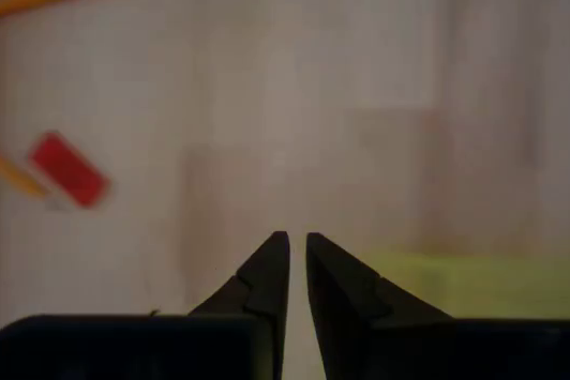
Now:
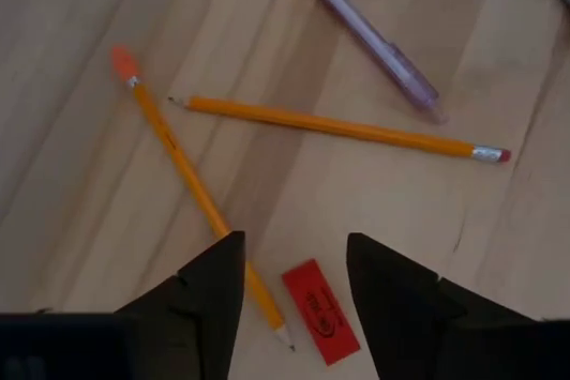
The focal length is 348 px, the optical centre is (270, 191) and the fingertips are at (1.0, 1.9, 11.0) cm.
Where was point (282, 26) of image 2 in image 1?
out of view
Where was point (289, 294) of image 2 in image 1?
[43, 170]
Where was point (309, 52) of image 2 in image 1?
out of view
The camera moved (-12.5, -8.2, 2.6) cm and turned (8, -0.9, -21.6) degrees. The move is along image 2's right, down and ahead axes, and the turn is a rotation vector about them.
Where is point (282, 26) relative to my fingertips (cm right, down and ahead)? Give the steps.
Match in image 1: out of view, so can't triangulate
Depth by eye ≈ 20.0 cm
Right of the camera = (x - centre x) * depth / focal length = (282 - 270) * 20.0 / 348 = 0.7 cm
Down from the camera = (y - centre y) * depth / focal length = (26 - 191) * 20.0 / 348 = -9.5 cm
Offset = (right, down, depth) - fingertips = (0.7, -9.5, 20.0) - (1.0, 1.9, 11.0) = (-0.3, -11.4, 9.0) cm
Would closing now pinch that exact spot? no
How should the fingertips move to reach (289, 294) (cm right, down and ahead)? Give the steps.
Match in image 1: (43, 170)
Lens distortion: small
Corrected for the turn = (43, 170) rotated by (-8, 0.9, 21.6) degrees = (68, 138)
Parallax in x = 68 - 289 = -221 px
Pixels from centre = 68 - 270 = -202 px
Depth = (focal length * move right - pixels from centre * move ahead) / parallax = (348 * (-12.5) - (-202) * 2.6) / (-221) = (-4350 - (-525.2)) / (-221) = -3824.8 / (-221) = 17.3 cm
Right of the camera = (x - centre x) * depth / focal length = (289 - 270) * 17.3 / 348 = 0.9 cm
Down from the camera = (y - centre y) * depth / focal length = (294 - 191) * 17.3 / 348 = 5.1 cm
Offset = (right, down, depth) - fingertips = (0.9, 5.1, 17.3) - (1.0, 1.9, 11.0) = (-0.1, 3.2, 6.3) cm
Would closing now pinch that exact spot? no
